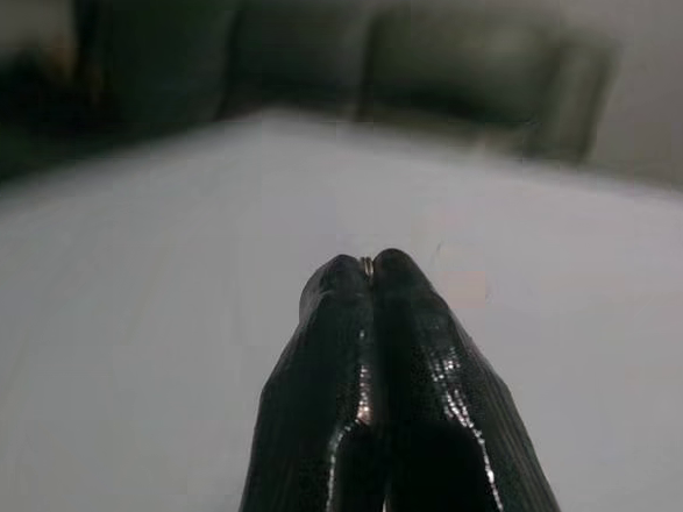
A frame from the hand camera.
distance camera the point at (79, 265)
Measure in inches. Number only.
12.3
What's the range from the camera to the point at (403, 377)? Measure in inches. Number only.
2.5
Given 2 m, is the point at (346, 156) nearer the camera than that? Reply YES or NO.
YES
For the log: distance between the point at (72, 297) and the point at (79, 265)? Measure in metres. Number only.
0.038
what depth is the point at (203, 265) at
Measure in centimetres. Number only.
33.2
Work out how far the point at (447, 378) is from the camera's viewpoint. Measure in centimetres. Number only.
6.3
